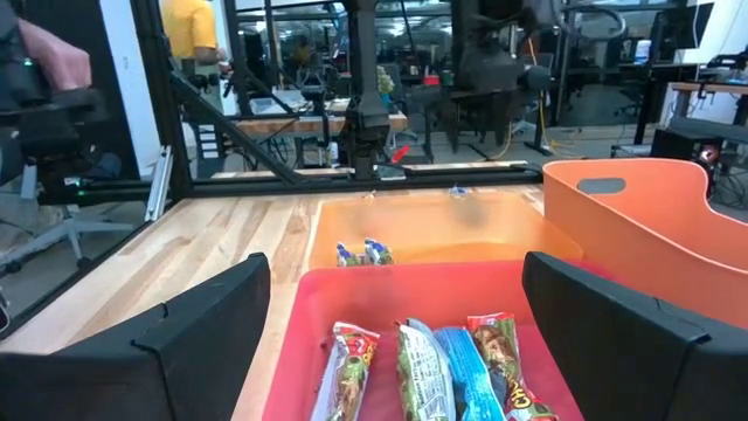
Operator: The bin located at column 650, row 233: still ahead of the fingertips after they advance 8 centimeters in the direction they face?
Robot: yes
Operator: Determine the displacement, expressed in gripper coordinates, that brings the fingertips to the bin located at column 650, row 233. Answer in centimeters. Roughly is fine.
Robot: right by 18 centimeters, then down by 5 centimeters, then forward by 14 centimeters
